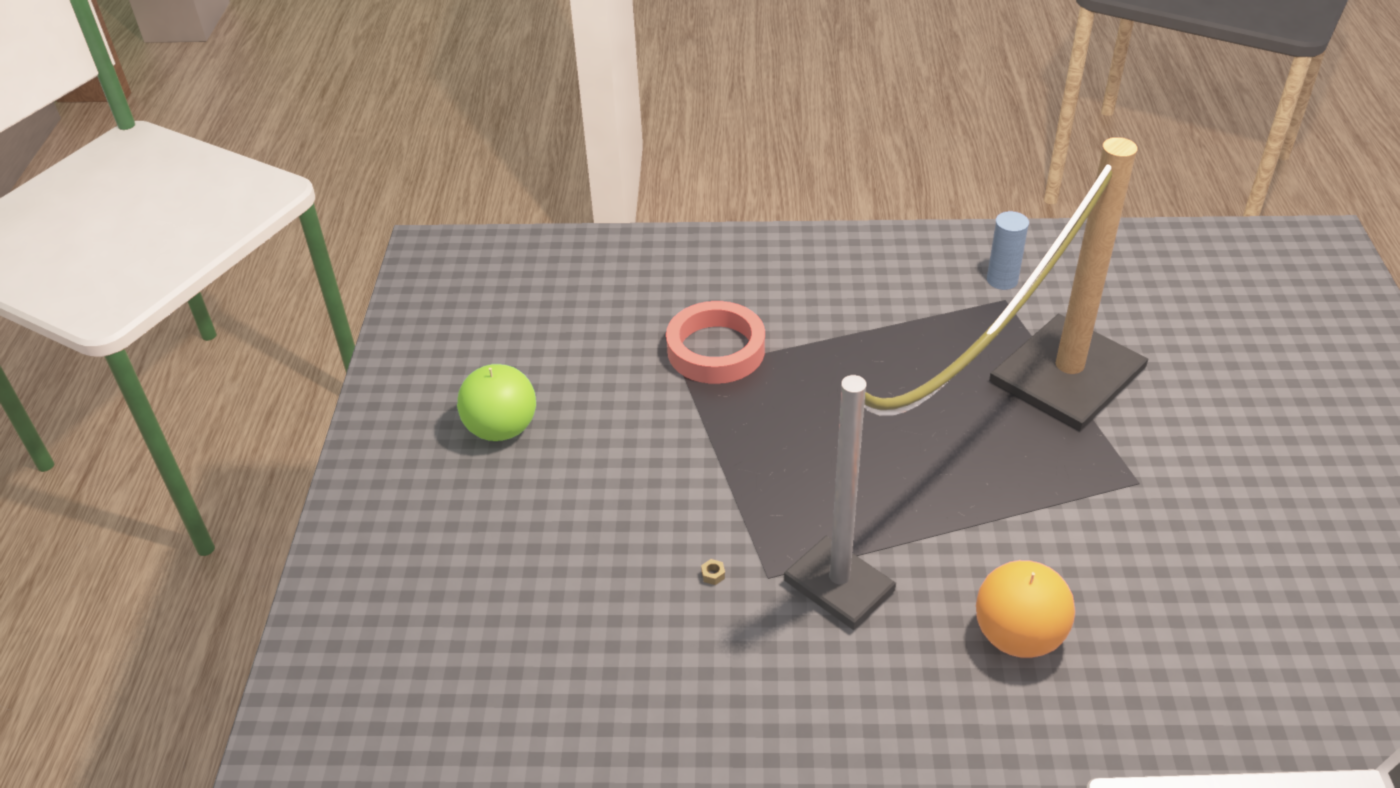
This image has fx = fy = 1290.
How far away does the nut @ (x=713, y=577) sit from the point where this was shot?
~1.13 m
What's the depth of the cylinder @ (x=1007, y=250) in this frame?
~1.38 m
depth from camera for the spot at (x=10, y=571)
~2.04 m
Which lies at the greater depth: the spot at (x=1102, y=58) or the spot at (x=151, y=251)?
the spot at (x=1102, y=58)
Please tell me the depth of the spot at (x=740, y=218) as seen from the camera.
~2.65 m
